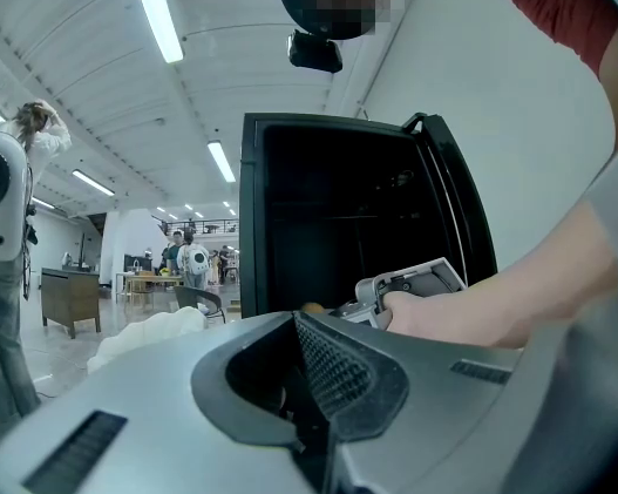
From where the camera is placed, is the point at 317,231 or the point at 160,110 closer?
the point at 317,231

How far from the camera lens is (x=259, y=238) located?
24.6 cm

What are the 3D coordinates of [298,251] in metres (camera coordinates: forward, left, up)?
(0.559, 0.033, -0.015)

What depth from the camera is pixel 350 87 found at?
172.5cm

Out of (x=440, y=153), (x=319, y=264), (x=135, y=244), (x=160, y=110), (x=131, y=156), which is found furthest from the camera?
(x=135, y=244)

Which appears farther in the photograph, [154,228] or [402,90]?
[154,228]

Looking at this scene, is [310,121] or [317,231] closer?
[310,121]

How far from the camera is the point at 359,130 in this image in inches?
12.67

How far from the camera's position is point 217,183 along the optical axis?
4254 mm

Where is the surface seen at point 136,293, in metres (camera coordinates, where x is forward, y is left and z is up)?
(3.296, 4.298, -1.347)

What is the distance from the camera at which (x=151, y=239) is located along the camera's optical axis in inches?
154.29

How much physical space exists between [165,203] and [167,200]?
10.8cm

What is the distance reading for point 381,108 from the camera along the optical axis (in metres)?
1.61

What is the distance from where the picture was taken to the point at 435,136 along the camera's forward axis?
12.02 inches

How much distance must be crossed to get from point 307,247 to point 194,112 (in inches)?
120.90

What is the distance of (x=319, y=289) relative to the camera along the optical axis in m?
0.56

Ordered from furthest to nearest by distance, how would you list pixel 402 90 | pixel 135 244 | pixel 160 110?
pixel 135 244, pixel 160 110, pixel 402 90

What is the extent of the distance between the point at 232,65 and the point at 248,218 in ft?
8.44

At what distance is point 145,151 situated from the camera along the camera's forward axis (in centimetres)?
252.7

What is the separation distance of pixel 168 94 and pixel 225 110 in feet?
3.07

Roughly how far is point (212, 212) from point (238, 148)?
1.98 meters

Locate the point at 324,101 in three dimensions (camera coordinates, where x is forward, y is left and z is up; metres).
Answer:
(2.284, -0.296, 2.303)

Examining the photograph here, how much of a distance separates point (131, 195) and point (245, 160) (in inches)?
236.26
